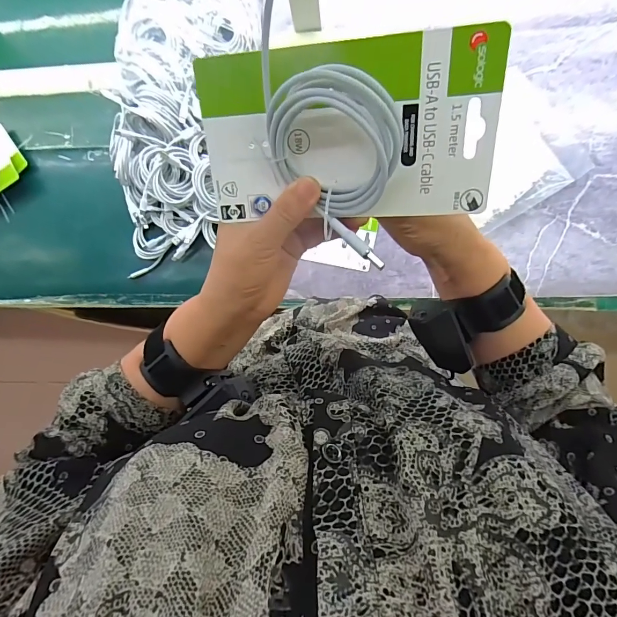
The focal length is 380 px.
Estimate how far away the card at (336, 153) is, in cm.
23.0
